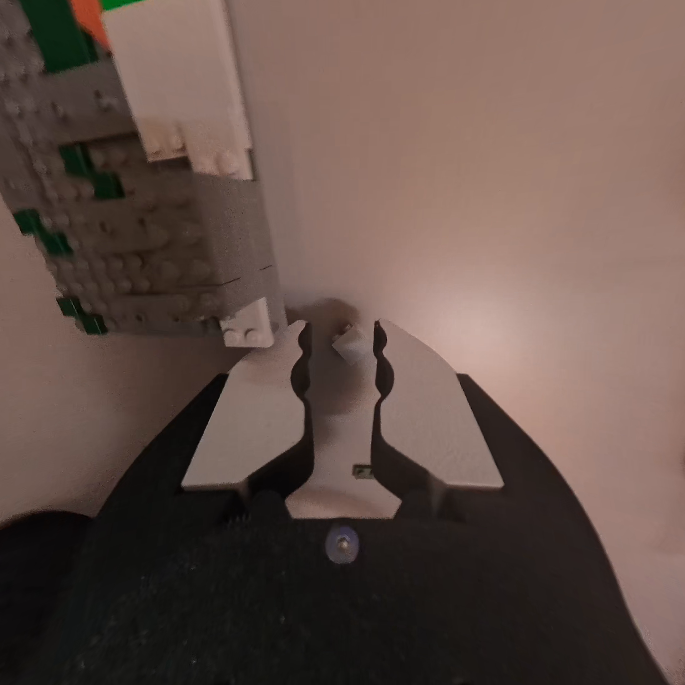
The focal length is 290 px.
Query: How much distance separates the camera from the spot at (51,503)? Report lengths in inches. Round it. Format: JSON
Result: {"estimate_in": 7}
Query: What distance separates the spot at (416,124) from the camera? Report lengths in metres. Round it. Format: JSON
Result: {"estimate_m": 0.14}
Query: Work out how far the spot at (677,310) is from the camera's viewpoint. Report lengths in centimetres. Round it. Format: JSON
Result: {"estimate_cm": 17}
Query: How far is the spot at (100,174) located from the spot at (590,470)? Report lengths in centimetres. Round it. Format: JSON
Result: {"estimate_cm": 30}
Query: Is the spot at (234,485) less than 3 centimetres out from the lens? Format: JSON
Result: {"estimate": false}
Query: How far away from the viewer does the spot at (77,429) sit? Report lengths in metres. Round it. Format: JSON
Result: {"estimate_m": 0.17}
